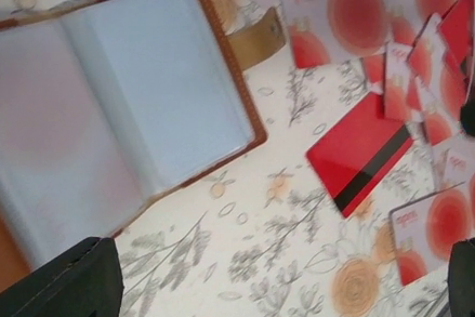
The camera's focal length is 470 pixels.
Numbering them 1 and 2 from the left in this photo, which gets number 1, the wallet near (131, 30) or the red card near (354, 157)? the wallet
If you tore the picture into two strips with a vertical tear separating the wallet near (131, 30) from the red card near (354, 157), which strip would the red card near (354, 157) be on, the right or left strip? right
